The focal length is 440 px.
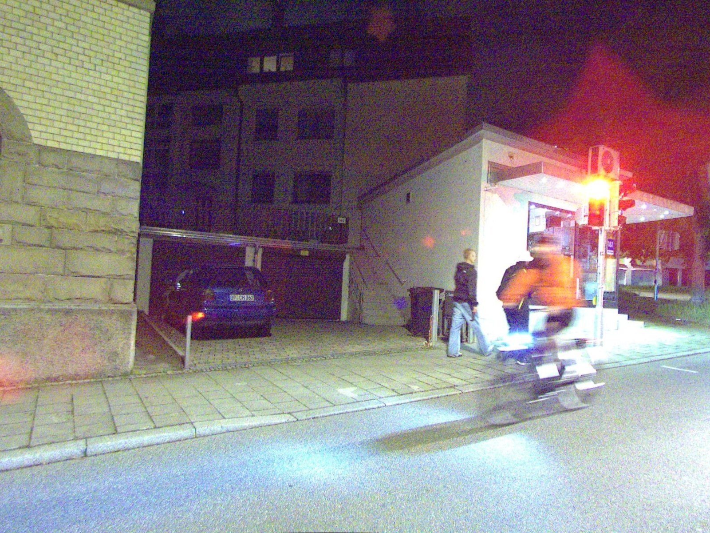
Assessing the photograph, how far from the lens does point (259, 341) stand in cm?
786

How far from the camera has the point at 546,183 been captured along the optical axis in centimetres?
923

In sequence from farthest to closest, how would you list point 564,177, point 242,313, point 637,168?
point 637,168, point 564,177, point 242,313

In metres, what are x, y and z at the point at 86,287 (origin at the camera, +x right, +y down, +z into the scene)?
(-3.31, 0.25, 5.23)

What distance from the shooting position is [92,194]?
17.2 ft

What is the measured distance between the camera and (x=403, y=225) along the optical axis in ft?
41.8

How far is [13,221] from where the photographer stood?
4.84m

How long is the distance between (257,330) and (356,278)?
6300 millimetres

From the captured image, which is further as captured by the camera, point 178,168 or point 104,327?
point 178,168

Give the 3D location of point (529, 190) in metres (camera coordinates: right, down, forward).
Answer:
(3.88, -1.62, 9.99)

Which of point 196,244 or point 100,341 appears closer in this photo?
point 100,341

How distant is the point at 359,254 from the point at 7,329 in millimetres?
12033

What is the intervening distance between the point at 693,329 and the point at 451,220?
23.1 feet

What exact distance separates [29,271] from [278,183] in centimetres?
1424

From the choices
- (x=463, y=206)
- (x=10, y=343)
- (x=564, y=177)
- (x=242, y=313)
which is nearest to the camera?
(x=10, y=343)

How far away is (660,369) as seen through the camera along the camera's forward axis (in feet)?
23.7

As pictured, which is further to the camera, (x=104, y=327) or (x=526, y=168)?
(x=526, y=168)

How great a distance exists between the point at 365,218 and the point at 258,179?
8.48 meters

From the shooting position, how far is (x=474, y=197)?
9.17m

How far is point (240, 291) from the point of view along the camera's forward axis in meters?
8.09

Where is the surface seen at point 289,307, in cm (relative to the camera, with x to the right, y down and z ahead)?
(-198, 119, 1315)

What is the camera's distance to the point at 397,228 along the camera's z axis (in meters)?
13.1

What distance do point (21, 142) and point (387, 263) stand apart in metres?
10.2
